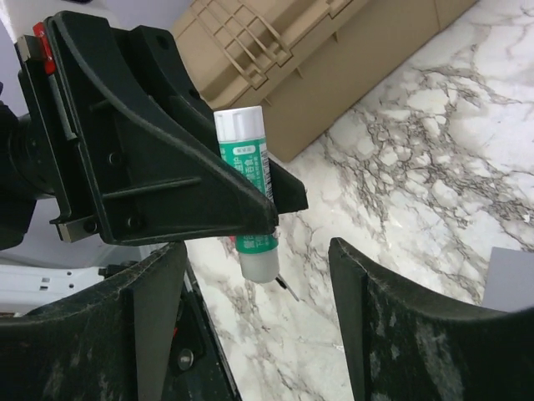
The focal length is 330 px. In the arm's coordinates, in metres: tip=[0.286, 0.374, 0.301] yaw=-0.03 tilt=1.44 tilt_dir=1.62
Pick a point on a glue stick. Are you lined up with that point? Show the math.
Glue stick: at (239, 127)
Spot straight below the gripper: (256, 245)
Offset right in the picture ≈ 0.019 m (measured parallel to the ground, though from here the point appears left of the landing spot)
Offset up in the picture ≈ 0.029 m
Picture right, in the arm's axes = (cos(yaw), sin(yaw)) = (cos(-0.03), sin(-0.03)) = (1.000, -0.030)
Picture up, in the arm's axes = (-sin(yaw), cos(yaw)) = (0.030, 1.000)
Move = offset right × picture right + offset up × picture up = 0.019 × (1.000, -0.030) + 0.029 × (0.030, 1.000) = (0.020, 0.028) m
Target = tip + move = (0.286, 0.374) + (0.020, 0.028) = (0.306, 0.402) m
Length of the move = √(0.020² + 0.028²) = 0.034 m
Lined up (within 0.02 m)? 0.034 ≥ 0.02, so no
